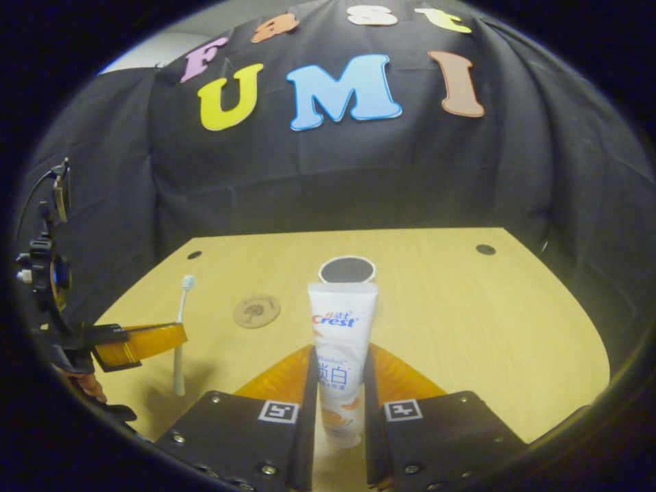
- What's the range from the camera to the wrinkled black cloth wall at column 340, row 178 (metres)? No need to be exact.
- 0.66 metres
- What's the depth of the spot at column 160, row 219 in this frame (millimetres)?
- 819 millimetres
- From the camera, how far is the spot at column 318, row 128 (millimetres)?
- 595 millimetres
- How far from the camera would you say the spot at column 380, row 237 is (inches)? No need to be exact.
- 24 inches
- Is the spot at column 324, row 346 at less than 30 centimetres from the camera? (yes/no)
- Yes
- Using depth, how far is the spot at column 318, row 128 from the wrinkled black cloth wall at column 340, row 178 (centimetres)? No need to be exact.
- 20 centimetres
